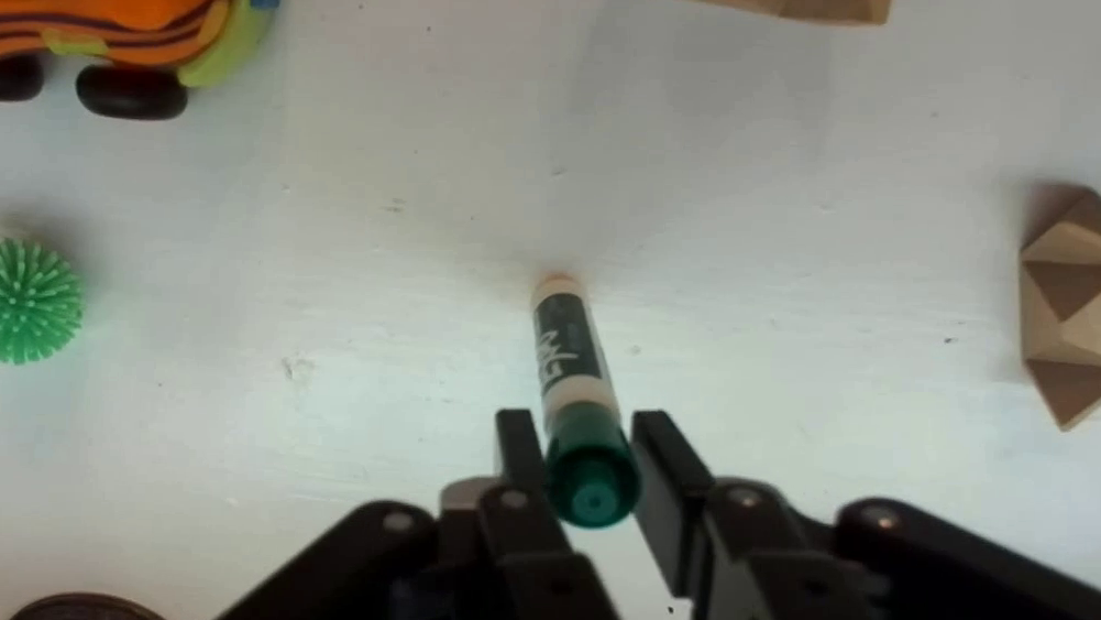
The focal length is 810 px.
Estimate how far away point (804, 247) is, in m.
0.24
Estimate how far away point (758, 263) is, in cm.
24.4
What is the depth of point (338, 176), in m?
0.24
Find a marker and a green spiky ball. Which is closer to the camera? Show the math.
Marker: at (594, 480), depth: about 14.1 cm
Green spiky ball: at (12, 301), depth: about 23.5 cm
Depths: 14.1 < 23.5
Answer: marker
